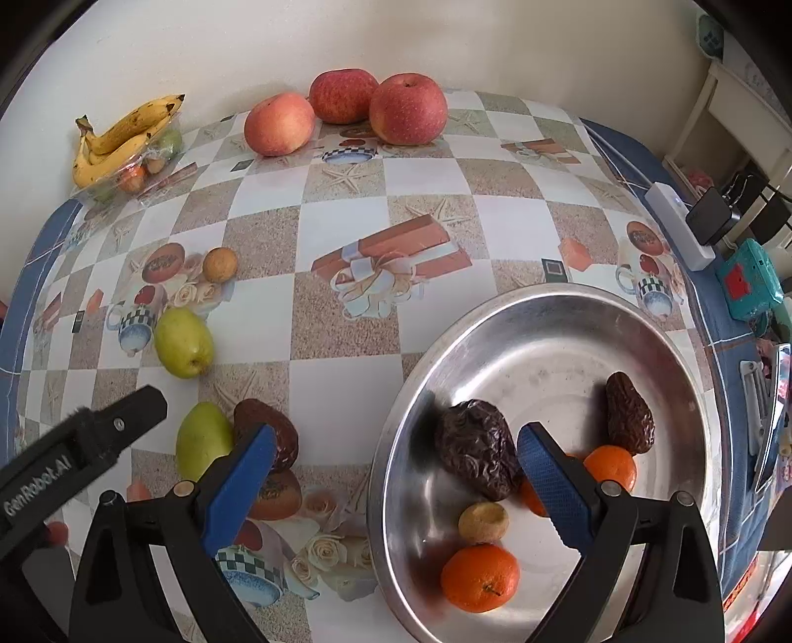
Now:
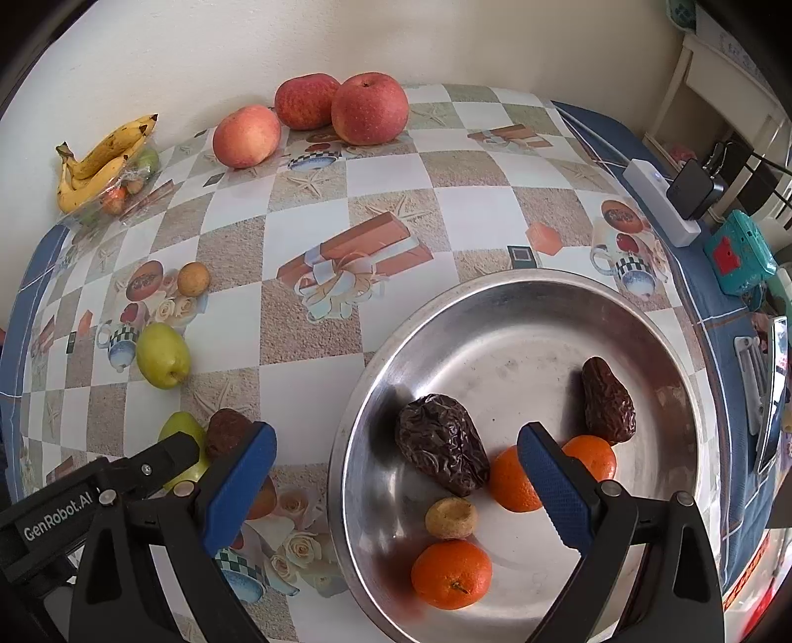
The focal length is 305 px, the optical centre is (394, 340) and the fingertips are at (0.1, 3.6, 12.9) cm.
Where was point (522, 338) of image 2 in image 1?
[555, 349]
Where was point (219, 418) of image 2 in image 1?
[247, 410]
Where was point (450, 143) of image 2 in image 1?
[485, 151]
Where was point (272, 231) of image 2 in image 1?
[306, 222]
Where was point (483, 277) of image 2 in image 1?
[525, 288]
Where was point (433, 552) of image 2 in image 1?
[464, 556]
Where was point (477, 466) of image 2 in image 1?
[512, 472]
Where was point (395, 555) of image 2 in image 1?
[426, 558]
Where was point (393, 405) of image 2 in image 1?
[433, 408]
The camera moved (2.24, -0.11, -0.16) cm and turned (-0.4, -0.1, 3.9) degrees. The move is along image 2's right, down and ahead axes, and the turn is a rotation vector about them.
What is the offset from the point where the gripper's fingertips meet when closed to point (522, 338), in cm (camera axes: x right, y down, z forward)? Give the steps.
Match in image 1: (555, 349)
Lens distortion: too large to triangulate
Estimated depth ≈ 17.1 cm
Right of the camera ≈ 7.7 cm
Down from the camera ≈ -0.1 cm
Offset = (right, down, depth) - fingertips = (7.7, -0.1, 17.1) - (0.1, 3.6, 12.9) = (7.6, -3.7, 4.2) cm
Would closing now pinch that exact spot? no
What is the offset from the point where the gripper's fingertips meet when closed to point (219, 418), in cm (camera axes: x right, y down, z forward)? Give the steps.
Match in image 1: (247, 410)
Lens distortion: too large to triangulate
Estimated depth ≈ 13.7 cm
Right of the camera ≈ -9.2 cm
Down from the camera ≈ 4.1 cm
Offset = (right, down, depth) - fingertips = (-9.2, 4.1, 13.7) - (0.1, 3.6, 12.9) = (-9.3, 0.5, 0.8) cm
Would closing now pinch that exact spot? no
